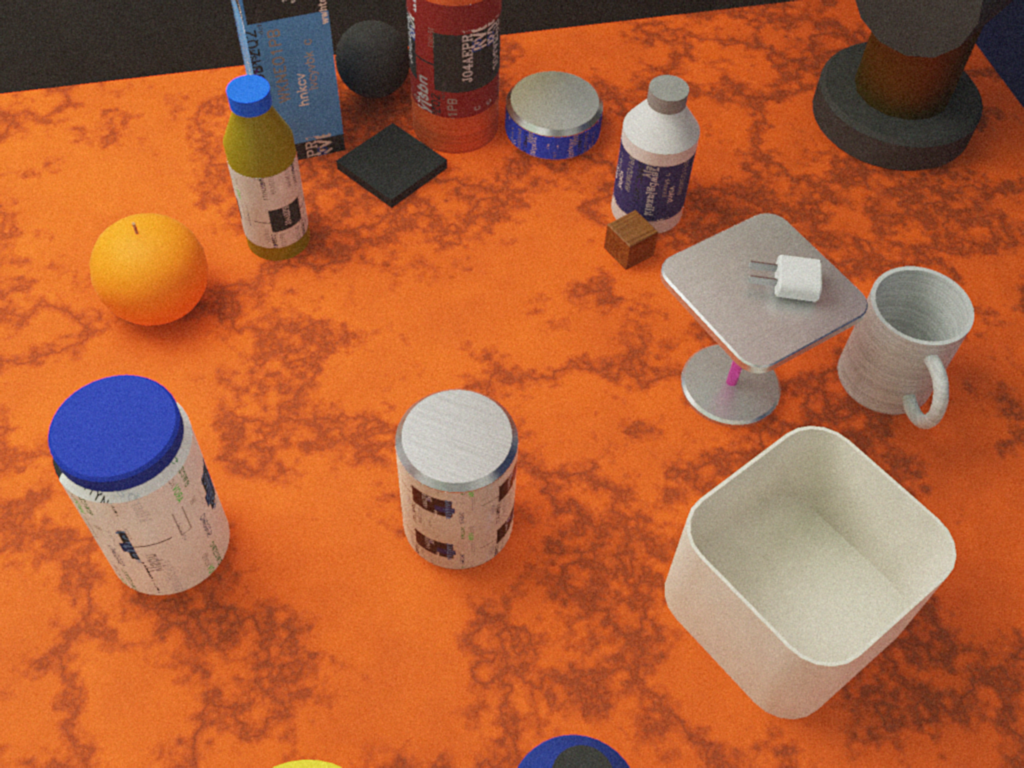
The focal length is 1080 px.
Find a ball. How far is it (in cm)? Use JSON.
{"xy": [372, 59], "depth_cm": 93.6}
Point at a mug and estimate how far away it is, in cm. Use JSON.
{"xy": [899, 359], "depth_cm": 75.4}
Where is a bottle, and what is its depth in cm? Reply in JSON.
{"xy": [657, 155], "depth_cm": 83.1}
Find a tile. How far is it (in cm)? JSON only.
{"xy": [392, 165], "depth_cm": 92.4}
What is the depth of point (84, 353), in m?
0.811
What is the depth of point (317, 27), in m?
0.839
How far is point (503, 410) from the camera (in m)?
0.661
